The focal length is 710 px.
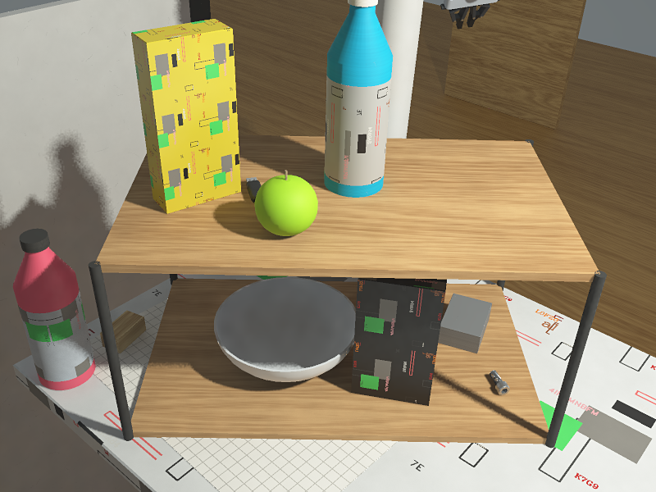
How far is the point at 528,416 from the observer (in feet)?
2.769

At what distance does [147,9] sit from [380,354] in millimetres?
772

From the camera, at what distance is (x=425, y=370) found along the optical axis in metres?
0.822

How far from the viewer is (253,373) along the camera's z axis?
2.748ft

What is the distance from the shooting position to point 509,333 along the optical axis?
3.174 ft

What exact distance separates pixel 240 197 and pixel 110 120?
0.578 m

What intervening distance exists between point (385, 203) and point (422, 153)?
136 millimetres

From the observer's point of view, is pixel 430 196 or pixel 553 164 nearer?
pixel 430 196

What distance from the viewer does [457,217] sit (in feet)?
2.507

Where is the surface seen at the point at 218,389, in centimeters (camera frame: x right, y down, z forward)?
(-13.4, 17.6, 86.8)

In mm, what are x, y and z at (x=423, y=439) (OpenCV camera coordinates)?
(110, 223, 817)

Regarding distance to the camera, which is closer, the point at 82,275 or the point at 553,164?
the point at 82,275

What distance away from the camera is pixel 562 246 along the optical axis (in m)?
0.723

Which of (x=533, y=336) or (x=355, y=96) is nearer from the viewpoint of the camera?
(x=355, y=96)

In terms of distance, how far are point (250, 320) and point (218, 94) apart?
0.343m

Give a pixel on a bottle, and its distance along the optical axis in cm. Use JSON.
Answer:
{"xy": [357, 104], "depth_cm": 73.2}

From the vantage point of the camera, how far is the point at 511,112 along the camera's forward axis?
3.859 meters

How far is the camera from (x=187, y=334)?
950mm
